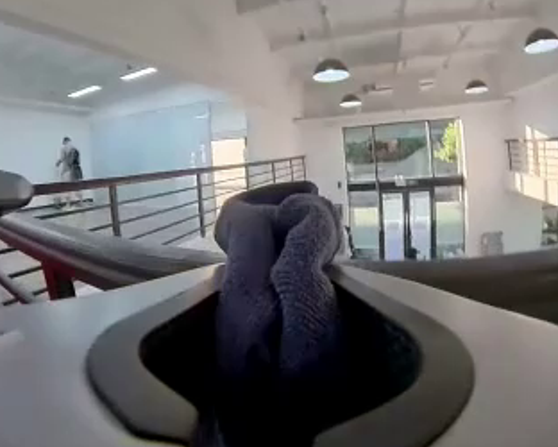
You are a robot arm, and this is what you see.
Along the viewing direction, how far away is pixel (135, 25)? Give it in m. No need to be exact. ~1.87 meters
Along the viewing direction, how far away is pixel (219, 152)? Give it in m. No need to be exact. ~5.24 meters
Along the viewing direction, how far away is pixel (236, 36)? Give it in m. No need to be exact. ~3.50 meters
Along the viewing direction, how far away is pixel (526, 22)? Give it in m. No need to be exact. ~2.91 meters
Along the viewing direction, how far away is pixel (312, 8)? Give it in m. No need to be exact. ~3.40 meters
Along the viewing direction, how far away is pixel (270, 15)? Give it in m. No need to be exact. ~3.62 meters
